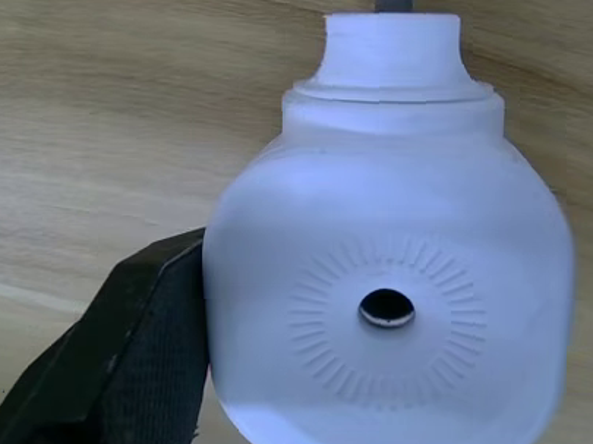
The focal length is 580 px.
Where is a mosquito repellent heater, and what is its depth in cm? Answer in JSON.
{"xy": [388, 312], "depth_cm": 8.6}
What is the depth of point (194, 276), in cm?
8.6
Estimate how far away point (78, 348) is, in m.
0.062
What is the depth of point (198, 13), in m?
0.113
